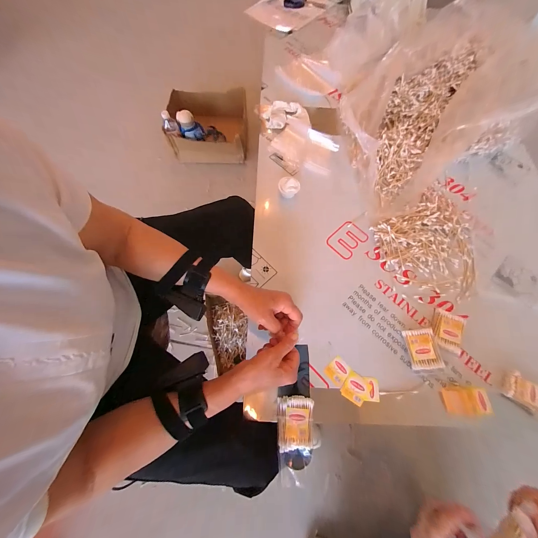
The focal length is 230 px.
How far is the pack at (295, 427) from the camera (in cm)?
40.2
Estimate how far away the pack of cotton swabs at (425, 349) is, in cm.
44.8
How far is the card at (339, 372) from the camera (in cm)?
44.3
